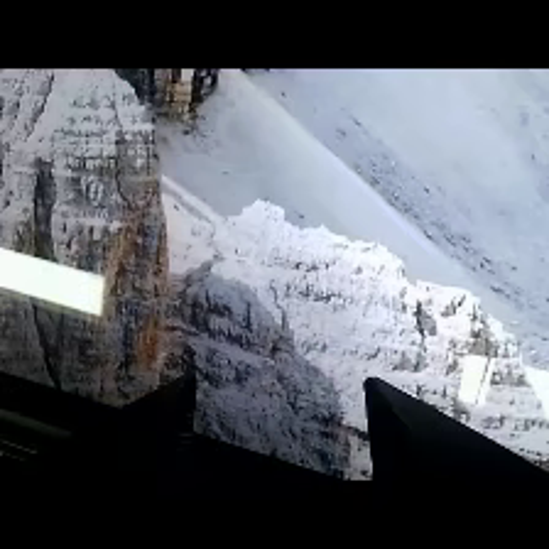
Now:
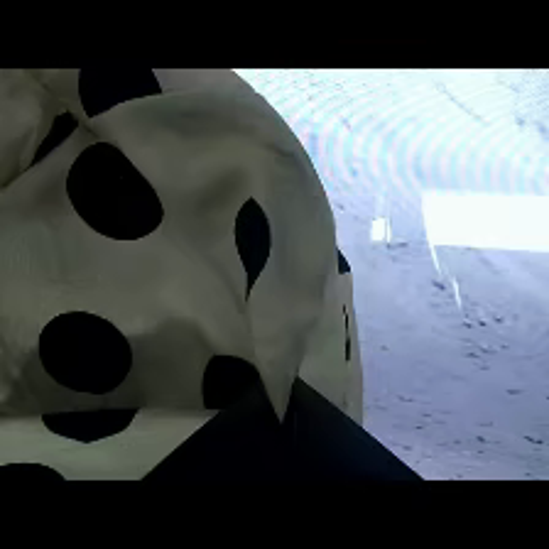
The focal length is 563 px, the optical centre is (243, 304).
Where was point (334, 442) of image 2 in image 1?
on the gripper
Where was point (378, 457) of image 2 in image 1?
on the gripper
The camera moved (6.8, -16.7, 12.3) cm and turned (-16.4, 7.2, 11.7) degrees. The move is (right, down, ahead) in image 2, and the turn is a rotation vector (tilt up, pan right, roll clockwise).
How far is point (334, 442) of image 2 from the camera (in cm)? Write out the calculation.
Same point in image 1: it moves with the camera, so can't triangulate
Depth ≈ 11.6 cm
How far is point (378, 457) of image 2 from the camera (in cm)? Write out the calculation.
Same point in image 1: it moves with the camera, so can't triangulate
Depth ≈ 11.3 cm
